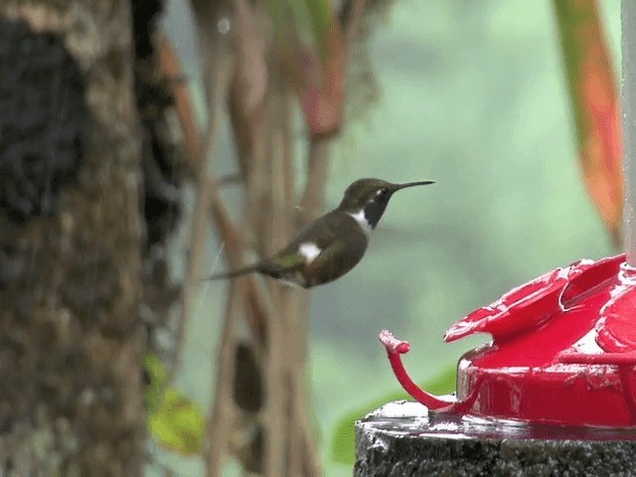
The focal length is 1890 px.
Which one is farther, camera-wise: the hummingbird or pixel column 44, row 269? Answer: Pixel column 44, row 269
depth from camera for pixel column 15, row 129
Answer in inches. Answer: 28.8 in
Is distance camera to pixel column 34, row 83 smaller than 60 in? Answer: Yes
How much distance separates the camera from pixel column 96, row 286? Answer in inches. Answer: 29.0 in
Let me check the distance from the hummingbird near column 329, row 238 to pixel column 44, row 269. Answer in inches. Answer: 6.0 in
